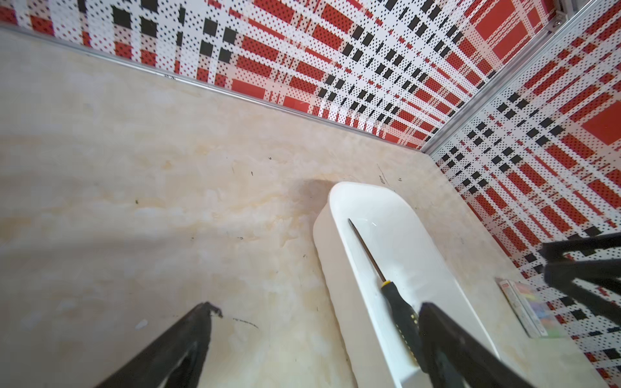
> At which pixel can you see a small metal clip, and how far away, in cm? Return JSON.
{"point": null, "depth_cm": null}
